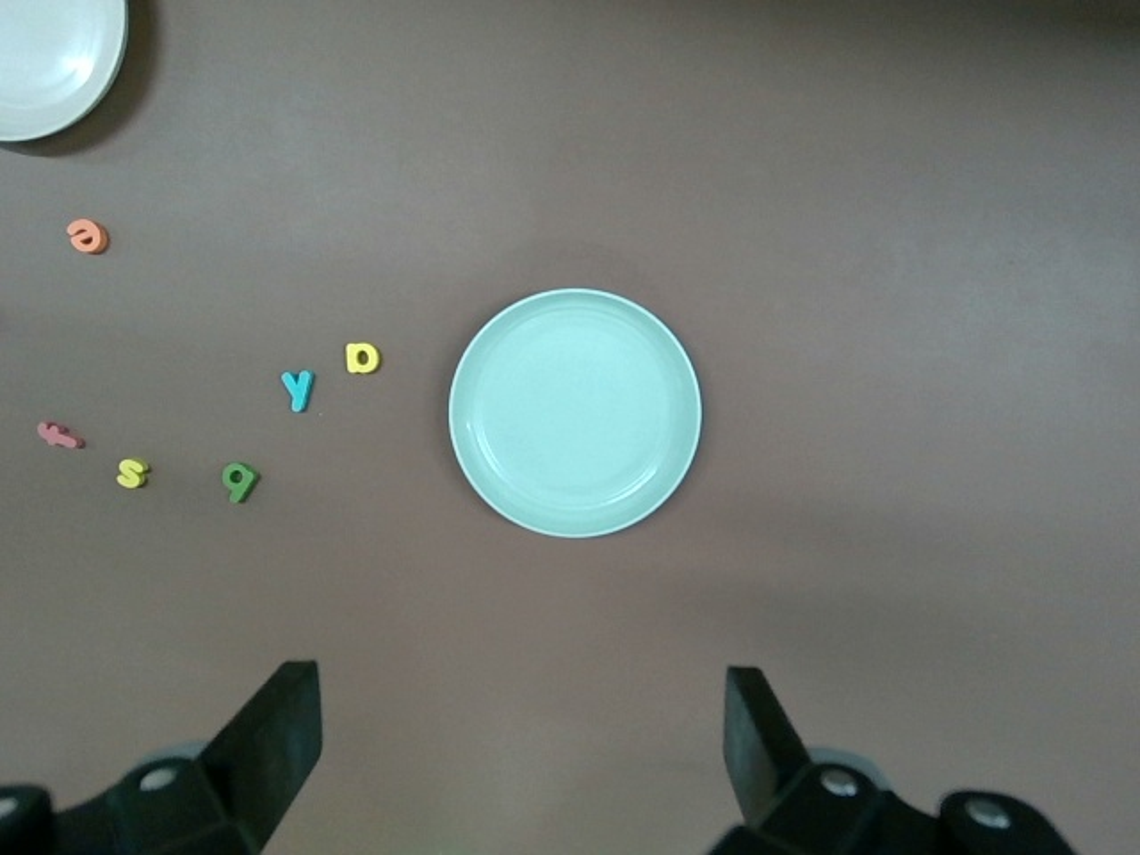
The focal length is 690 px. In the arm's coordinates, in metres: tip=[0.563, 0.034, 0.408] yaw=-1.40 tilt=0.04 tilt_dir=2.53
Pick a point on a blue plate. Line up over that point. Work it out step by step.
Blue plate: pixel (576, 392)
Spot straight below the gripper: (569, 432)
Gap right in the image ≈ 0.006 m
Gap up in the image ≈ 0.033 m
Image right, in the arm's axes = (cos(yaw), sin(yaw)) = (cos(-1.40), sin(-1.40)) = (0.170, -0.985)
Image up, in the arm's axes = (-sin(yaw), cos(yaw)) = (0.985, 0.170)
Move = gap right · image right + gap up · image up = 0.006 · (0.170, -0.985) + 0.033 · (0.985, 0.170) = (0.034, 0.000) m
Goal = tip + move = (0.563, 0.034) + (0.034, 0.000) = (0.597, 0.034) m
Length of the move = √(0.034² + 0.000²) = 0.034 m
Already lined up (within 0.02 m)? 0.034 ≥ 0.02, so no
